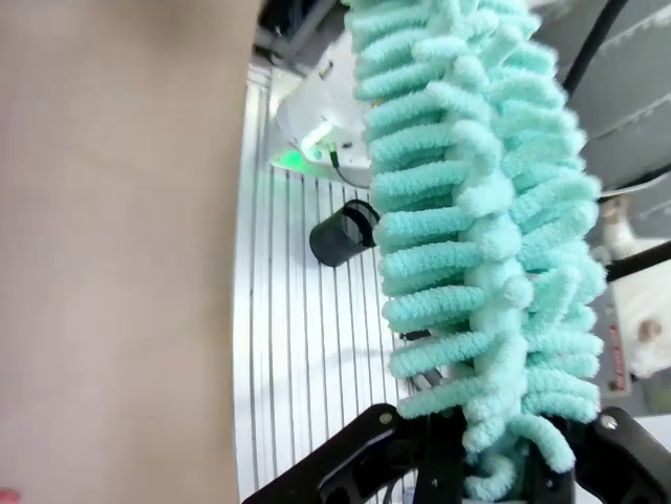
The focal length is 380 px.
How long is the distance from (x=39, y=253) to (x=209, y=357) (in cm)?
17.6

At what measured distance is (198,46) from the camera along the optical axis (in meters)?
0.369

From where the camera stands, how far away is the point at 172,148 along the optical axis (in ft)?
1.097

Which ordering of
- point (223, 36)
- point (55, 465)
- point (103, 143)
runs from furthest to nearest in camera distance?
point (223, 36), point (103, 143), point (55, 465)

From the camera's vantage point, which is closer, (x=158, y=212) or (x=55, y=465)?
(x=55, y=465)

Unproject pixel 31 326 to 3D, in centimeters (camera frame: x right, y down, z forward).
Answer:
(-24.5, 4.3, 22.5)

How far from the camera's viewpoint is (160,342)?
11.62 inches

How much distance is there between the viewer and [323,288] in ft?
1.863

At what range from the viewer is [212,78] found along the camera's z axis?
1.239 feet

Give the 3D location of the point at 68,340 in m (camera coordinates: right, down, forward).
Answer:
(-0.221, 0.056, 0.246)

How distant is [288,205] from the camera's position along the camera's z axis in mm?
577

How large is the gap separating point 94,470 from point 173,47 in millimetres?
426

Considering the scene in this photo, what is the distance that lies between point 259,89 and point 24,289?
0.523 metres

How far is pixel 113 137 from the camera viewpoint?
0.962 ft

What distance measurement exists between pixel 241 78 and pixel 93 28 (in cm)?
19.4

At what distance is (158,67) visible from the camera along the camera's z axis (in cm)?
33.0

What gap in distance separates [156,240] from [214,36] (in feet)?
0.900

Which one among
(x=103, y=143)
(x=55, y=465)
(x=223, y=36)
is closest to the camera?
(x=55, y=465)

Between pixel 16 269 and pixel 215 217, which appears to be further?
pixel 215 217

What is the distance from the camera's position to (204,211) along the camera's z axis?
34.8 centimetres

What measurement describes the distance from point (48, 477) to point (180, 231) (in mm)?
247

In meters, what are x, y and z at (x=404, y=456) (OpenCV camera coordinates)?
(0.016, 0.048, 0.090)

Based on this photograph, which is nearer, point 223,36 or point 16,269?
point 16,269
